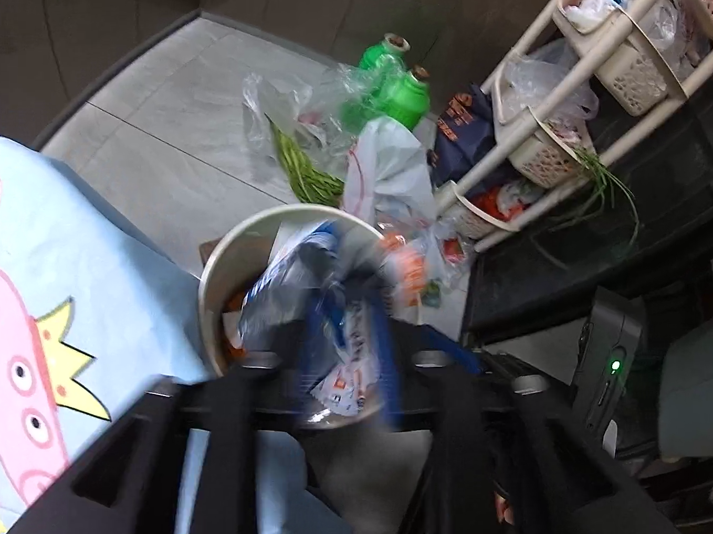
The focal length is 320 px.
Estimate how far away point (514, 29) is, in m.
0.775
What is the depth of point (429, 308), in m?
0.828
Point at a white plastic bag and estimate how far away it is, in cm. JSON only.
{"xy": [387, 179], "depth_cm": 76.0}
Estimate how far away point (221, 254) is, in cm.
24.9
